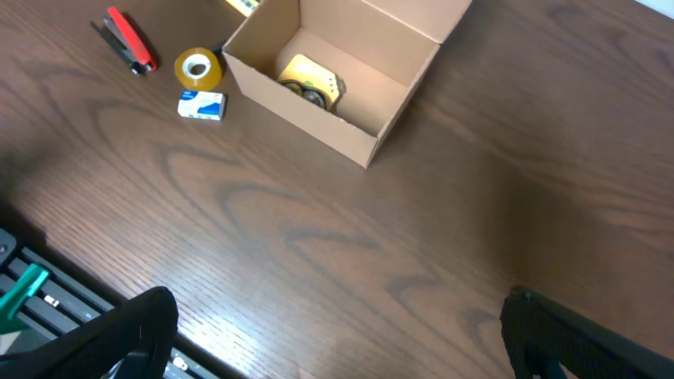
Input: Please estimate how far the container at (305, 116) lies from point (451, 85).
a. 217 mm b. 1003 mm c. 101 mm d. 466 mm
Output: a. 217 mm
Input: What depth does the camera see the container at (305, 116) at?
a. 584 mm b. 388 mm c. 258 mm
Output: b. 388 mm
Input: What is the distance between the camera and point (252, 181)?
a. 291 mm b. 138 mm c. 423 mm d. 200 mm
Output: c. 423 mm
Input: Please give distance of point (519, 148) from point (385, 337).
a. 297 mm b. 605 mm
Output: a. 297 mm
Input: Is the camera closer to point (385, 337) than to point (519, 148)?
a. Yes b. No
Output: a. Yes
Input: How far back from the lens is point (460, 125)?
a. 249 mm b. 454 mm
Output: b. 454 mm
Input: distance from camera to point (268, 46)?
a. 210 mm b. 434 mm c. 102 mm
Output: b. 434 mm
